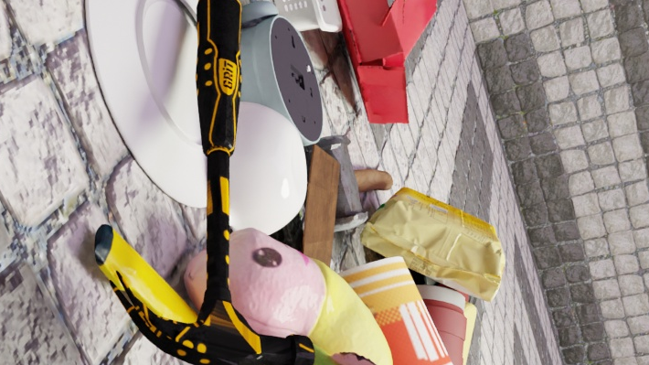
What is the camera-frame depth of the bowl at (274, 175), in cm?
68.3
